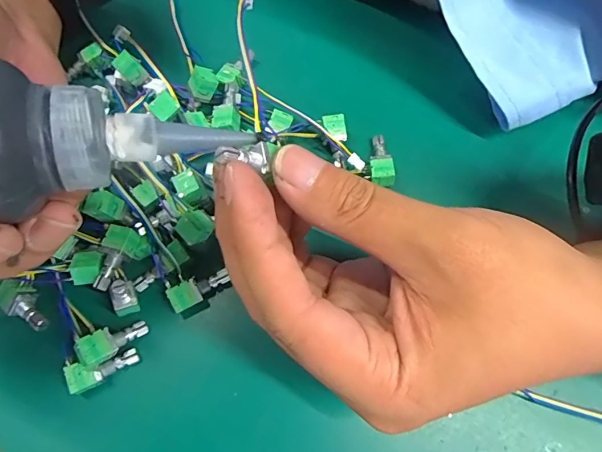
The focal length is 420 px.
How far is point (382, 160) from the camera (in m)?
0.213
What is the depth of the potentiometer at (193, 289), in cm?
19.0
